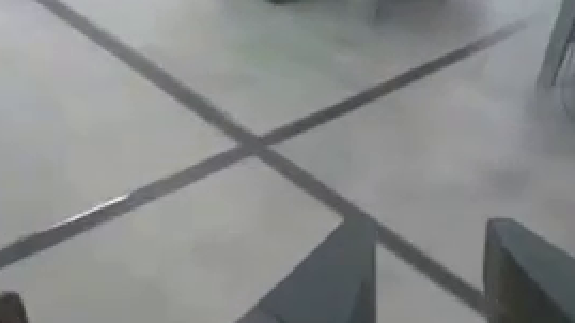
Measured from the camera, the spot at (296, 144) is 266 centimetres away.
The depth of the spot at (35, 67) minus the depth of the spot at (249, 221) comes out to 69 centimetres.
The actual distance between the spot at (97, 20) and the spot at (35, 67) is close to 51 centimetres.
Behind the spot at (137, 259), at a greater camera distance, sits the spot at (97, 20), by 126 centimetres.
